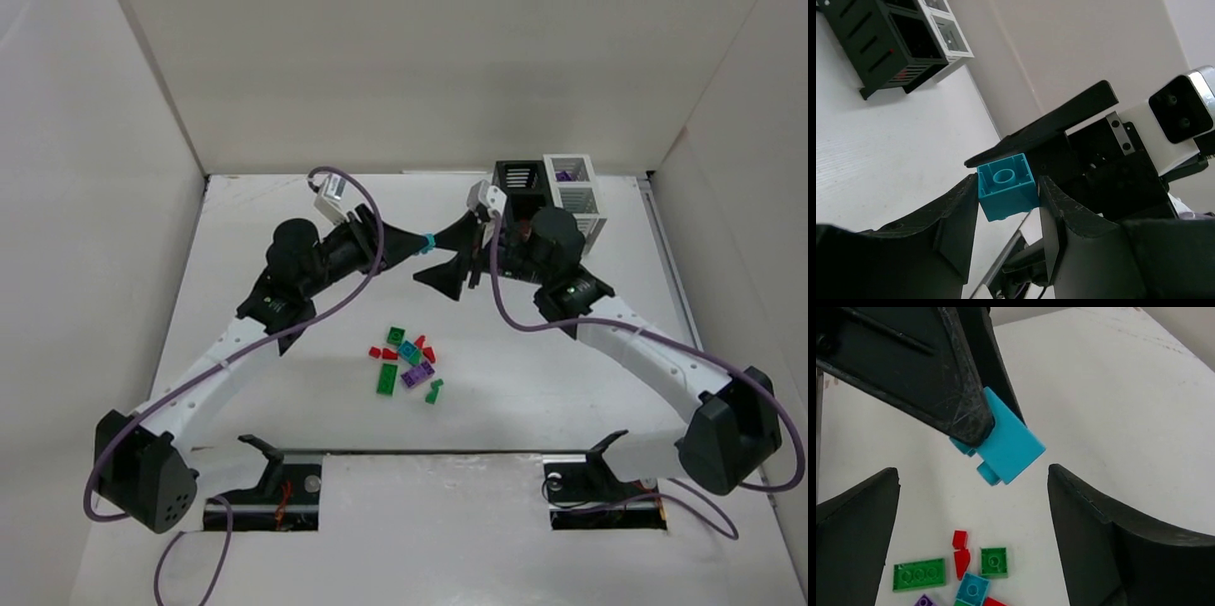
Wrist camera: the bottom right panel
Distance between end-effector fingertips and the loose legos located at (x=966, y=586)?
My estimate: 281 millimeters.
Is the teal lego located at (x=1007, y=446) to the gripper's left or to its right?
Right for the teal lego located at (x=1007, y=446).
